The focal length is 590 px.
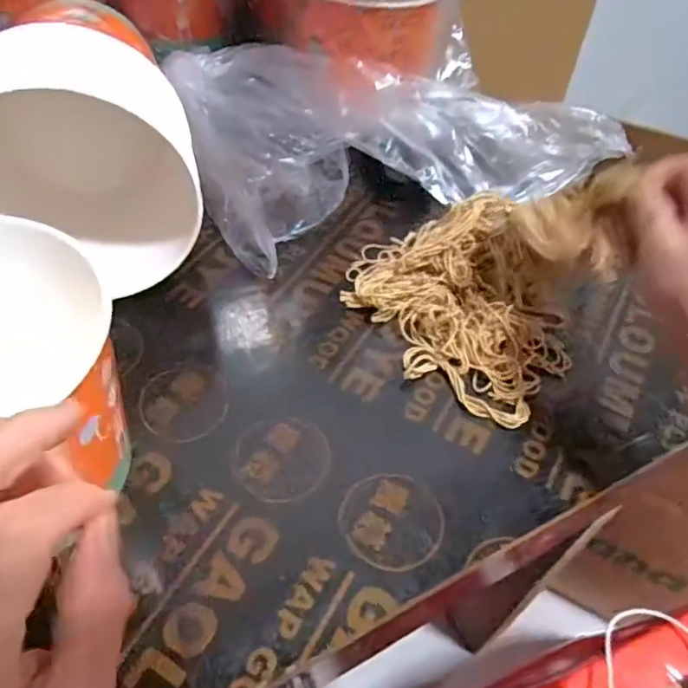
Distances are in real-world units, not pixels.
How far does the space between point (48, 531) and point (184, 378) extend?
0.837ft

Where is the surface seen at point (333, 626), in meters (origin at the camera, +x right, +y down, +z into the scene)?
(-0.006, 0.156, 0.324)

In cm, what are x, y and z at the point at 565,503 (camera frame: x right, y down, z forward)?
(14.3, 10.3, 38.0)

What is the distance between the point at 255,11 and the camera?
615 millimetres

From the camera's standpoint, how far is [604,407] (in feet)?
1.415

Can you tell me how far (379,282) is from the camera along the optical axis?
48.3 cm

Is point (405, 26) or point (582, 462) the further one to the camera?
point (405, 26)

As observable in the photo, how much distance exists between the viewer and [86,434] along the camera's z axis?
29.8 cm

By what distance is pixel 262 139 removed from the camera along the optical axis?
0.579 m

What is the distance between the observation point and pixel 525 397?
425 millimetres

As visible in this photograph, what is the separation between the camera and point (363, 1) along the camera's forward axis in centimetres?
56.1

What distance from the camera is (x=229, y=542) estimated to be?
0.350 meters

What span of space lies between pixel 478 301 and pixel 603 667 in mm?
441

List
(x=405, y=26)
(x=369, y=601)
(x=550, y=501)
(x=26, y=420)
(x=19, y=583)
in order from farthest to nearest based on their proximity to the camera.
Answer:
(x=405, y=26) → (x=550, y=501) → (x=369, y=601) → (x=26, y=420) → (x=19, y=583)

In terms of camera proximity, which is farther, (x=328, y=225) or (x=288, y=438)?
(x=328, y=225)

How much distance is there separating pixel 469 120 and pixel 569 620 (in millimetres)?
909

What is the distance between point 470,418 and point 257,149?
33.5cm

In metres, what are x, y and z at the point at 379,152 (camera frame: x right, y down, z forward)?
(0.035, -0.185, 0.569)

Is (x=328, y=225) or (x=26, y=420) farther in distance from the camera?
(x=328, y=225)

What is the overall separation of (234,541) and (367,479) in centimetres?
8.9

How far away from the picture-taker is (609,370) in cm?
44.7

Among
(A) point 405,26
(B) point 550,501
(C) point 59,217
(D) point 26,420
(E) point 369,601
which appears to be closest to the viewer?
(D) point 26,420

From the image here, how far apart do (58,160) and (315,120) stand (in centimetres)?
25.3
